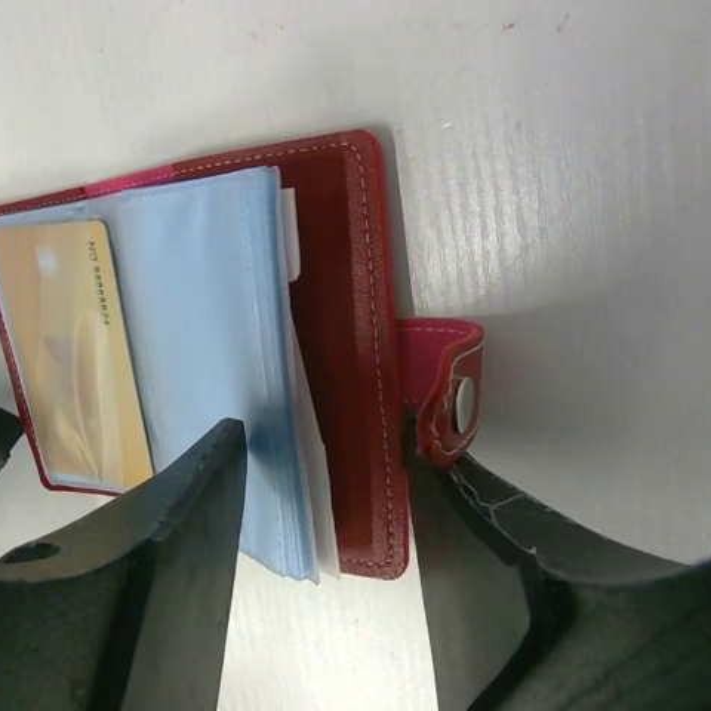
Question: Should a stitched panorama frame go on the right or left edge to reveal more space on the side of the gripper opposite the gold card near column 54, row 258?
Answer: Right.

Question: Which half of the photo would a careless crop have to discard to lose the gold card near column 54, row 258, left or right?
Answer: Left.

